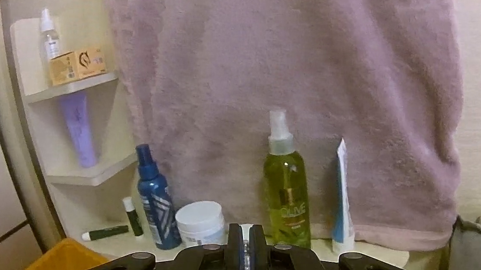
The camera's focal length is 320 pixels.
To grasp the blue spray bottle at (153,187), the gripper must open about 3.9 cm.
